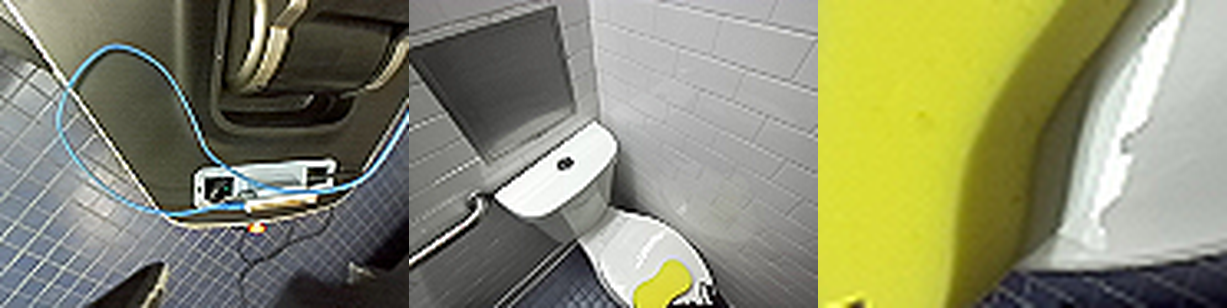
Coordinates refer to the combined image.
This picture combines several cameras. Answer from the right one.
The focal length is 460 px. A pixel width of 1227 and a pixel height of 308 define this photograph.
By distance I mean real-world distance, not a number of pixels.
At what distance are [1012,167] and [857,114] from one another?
63 millimetres

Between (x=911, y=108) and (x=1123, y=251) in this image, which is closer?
(x=911, y=108)

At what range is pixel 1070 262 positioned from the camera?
8.46 inches

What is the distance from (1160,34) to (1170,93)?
21mm

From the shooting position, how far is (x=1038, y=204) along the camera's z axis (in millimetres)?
212

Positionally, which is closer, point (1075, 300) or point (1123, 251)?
point (1123, 251)

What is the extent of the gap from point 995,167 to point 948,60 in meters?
0.04

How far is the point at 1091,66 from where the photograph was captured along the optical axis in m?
0.19

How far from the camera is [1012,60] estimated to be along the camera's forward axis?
0.14 meters

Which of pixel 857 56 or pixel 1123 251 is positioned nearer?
pixel 857 56

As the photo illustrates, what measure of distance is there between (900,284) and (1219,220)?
11.9 cm

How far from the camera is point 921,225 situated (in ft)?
0.55

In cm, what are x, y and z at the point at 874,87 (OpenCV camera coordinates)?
(-5.4, -2.4, 16.2)

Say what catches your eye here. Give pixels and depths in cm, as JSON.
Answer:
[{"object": "sponge", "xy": [948, 97], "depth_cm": 14.8}]

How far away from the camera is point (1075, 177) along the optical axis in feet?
0.66

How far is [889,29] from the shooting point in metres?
0.15

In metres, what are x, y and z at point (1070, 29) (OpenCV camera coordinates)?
(0.014, -0.039, 0.149)

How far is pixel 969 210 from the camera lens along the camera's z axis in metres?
0.17
